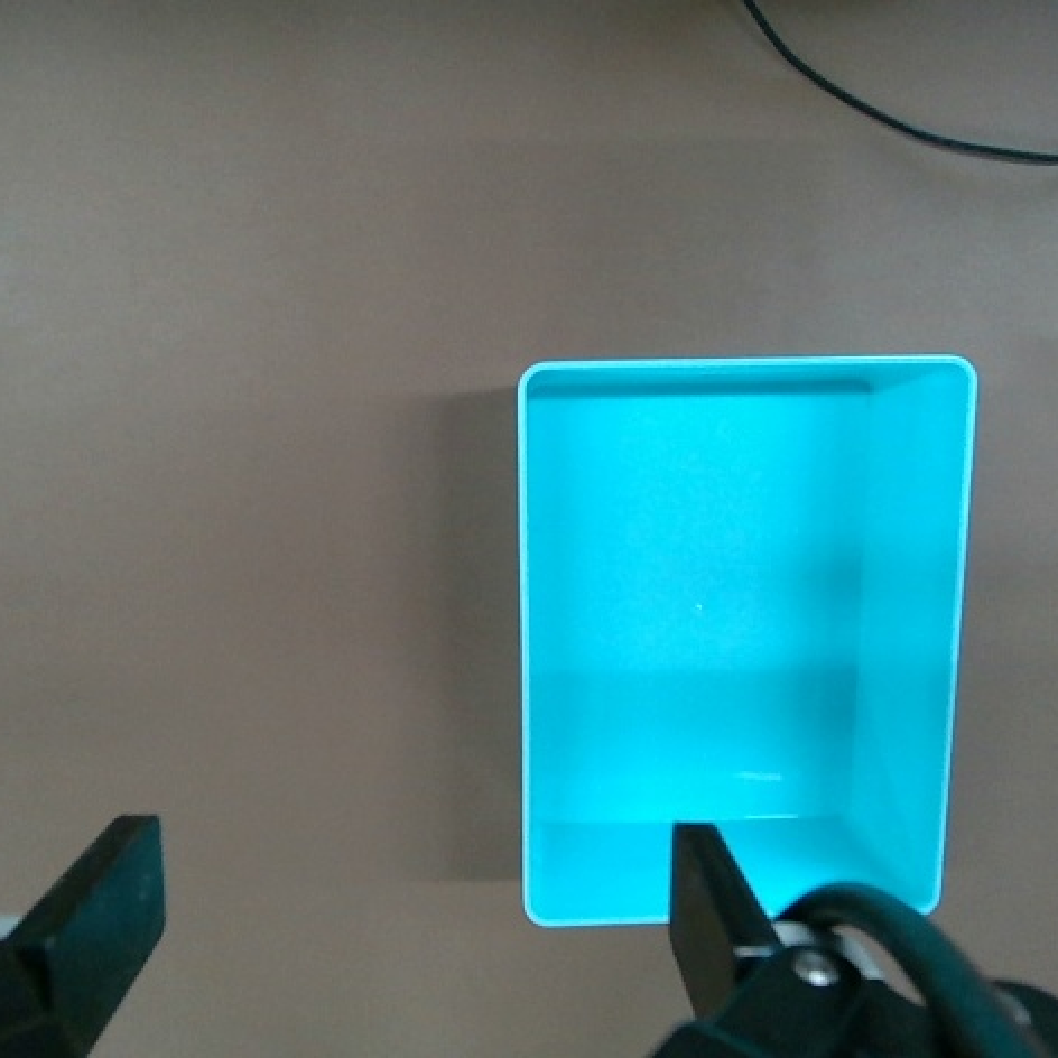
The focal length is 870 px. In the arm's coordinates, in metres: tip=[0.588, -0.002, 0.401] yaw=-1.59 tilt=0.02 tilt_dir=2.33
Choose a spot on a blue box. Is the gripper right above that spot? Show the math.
Blue box: at (747, 525)
Where the gripper would land: (464, 537)
Offset right in the picture ≈ 0.183 m
Offset up in the picture ≈ 0.006 m
Picture right, in the arm's axes = (cos(yaw), sin(yaw)) = (cos(-1.59), sin(-1.59)) = (-0.019, -1.000)
Picture up, in the arm's axes = (-sin(yaw), cos(yaw)) = (1.000, -0.019)
Move = offset right × picture right + offset up × picture up = 0.183 × (-0.019, -1.000) + 0.006 × (1.000, -0.019) = (0.003, -0.183) m
Goal = tip + move = (0.588, -0.002) + (0.003, -0.183) = (0.591, -0.185) m
Length of the move = √(0.003² + (-0.183)²) = 0.183 m
Lined up (within 0.02 m)? 0.183 ≥ 0.02, so no
